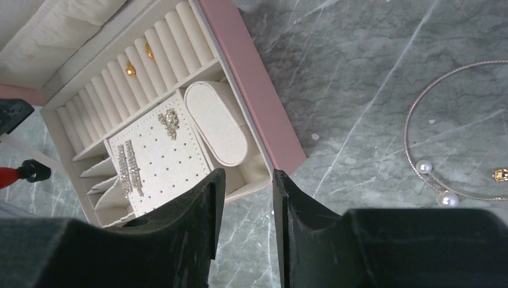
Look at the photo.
Q: What's the actual width across the oval white cushion @ column 210, row 100?
A: 37 mm.
Q: What's nearer the camera in this picture, the jewelry box or the oval white cushion @ column 210, row 100?
A: The oval white cushion.
